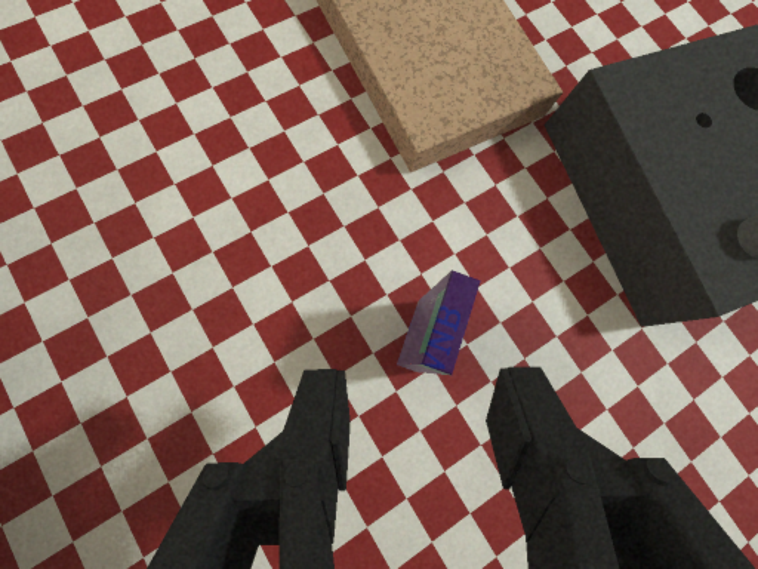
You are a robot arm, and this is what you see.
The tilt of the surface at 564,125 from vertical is 0 degrees.
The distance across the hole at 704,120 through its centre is 1.0 cm.
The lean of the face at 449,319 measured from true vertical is 90 degrees.
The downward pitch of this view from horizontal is 77 degrees.
